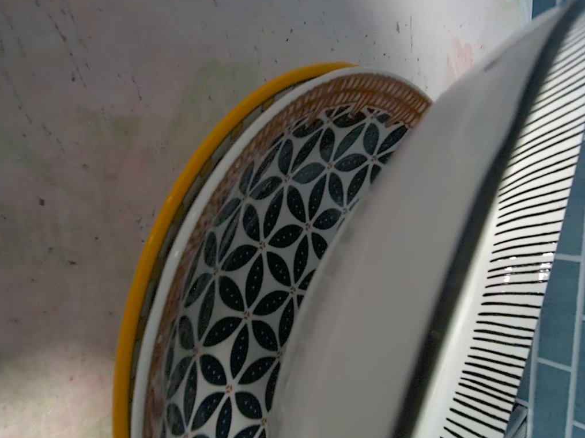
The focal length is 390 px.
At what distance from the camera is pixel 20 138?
0.350 ft

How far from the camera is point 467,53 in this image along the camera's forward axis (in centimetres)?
29.9

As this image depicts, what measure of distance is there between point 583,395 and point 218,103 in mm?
544

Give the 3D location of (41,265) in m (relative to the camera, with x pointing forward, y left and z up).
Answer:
(0.112, 0.075, -0.013)

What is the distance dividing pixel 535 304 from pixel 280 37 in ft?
0.48

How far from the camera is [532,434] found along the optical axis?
1.693 feet

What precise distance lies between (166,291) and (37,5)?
84 mm

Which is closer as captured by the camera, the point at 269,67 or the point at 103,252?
the point at 103,252

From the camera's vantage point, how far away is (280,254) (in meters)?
0.16

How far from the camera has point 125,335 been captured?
0.316ft

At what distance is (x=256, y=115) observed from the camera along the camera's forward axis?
0.12 meters

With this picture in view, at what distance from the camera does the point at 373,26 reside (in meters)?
0.22

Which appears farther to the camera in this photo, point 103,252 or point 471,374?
point 471,374

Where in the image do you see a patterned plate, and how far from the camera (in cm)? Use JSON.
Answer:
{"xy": [246, 282], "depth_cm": 14.9}

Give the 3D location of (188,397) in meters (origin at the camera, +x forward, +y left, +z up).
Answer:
(0.126, 0.035, -0.056)

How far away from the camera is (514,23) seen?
0.36 meters

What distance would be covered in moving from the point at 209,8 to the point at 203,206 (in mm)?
83
